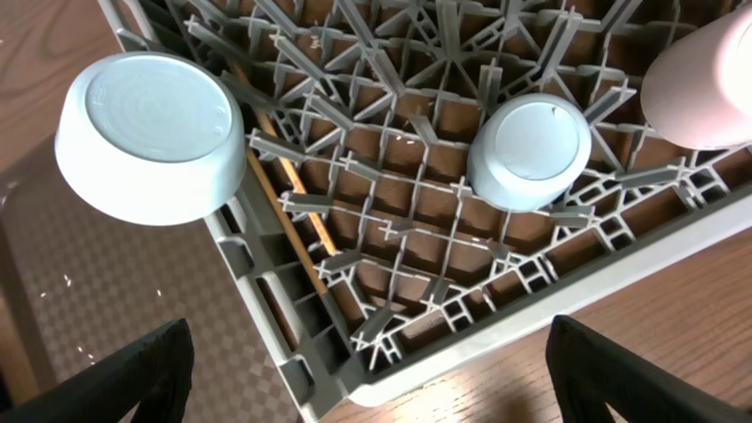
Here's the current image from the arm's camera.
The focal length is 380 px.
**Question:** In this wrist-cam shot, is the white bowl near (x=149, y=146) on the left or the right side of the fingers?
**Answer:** Left, as far as I can tell.

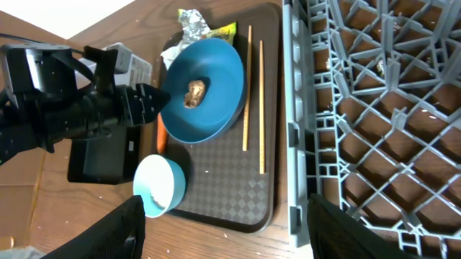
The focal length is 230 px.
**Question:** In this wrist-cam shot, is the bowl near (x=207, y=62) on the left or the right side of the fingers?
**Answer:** Left, as far as I can tell.

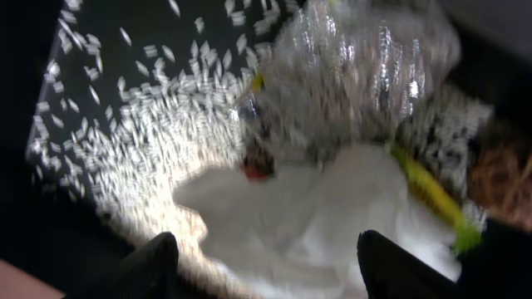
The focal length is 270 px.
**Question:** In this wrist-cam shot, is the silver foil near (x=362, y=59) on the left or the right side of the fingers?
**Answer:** Right, as far as I can tell.

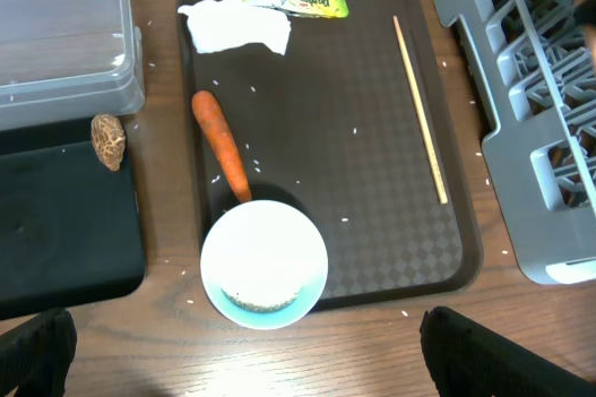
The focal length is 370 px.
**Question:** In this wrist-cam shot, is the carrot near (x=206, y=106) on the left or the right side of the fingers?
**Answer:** Left, as far as I can tell.

